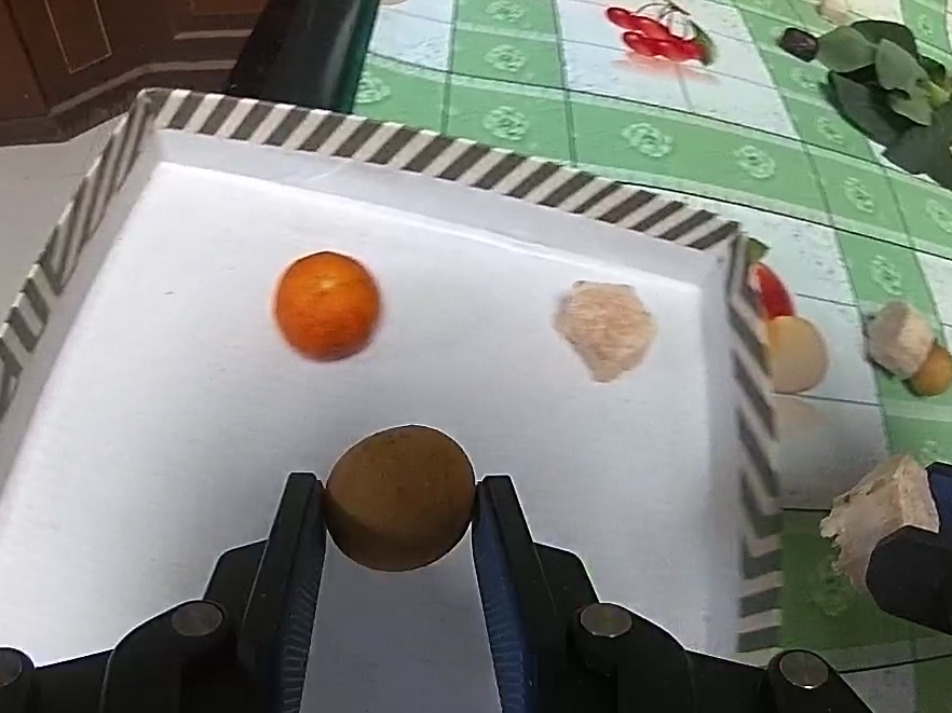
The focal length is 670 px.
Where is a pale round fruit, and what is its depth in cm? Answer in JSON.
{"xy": [796, 342], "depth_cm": 23.8}
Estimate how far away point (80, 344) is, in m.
0.201
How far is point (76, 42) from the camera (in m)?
1.186
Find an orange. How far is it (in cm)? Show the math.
Position in the image: (328, 299)
Edge pixels: (326, 251), (326, 359)
Apparent size = 359 - 251 = 108 px
Real size ~ 3.3 cm
Distance from the camera = focal length * real size / apparent size = 670 * 3.3 / 108 = 20.5 cm
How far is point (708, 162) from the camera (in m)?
0.286
